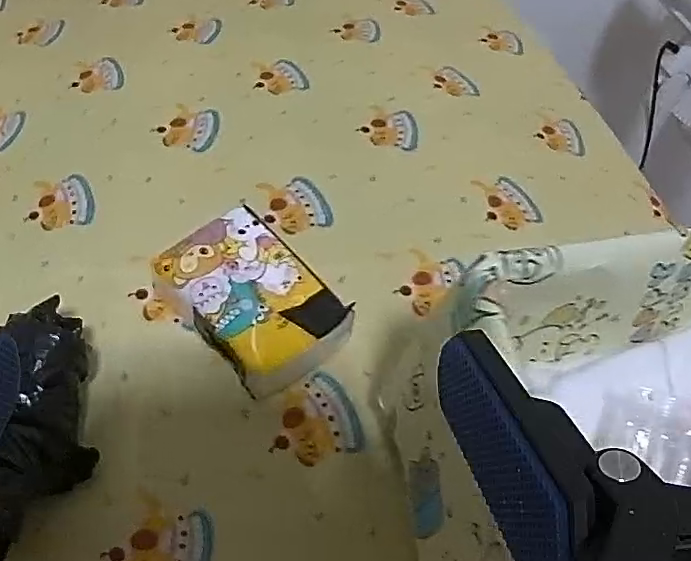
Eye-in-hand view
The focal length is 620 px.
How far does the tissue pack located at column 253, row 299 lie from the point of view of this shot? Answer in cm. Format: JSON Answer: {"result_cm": 24}
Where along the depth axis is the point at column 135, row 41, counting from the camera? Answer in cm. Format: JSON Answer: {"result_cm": 39}
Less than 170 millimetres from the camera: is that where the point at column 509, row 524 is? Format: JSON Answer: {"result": true}
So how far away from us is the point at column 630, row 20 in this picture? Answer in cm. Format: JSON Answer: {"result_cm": 74}
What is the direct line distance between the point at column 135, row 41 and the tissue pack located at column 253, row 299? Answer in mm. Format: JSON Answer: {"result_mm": 252}
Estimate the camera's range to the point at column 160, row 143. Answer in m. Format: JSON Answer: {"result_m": 0.32}
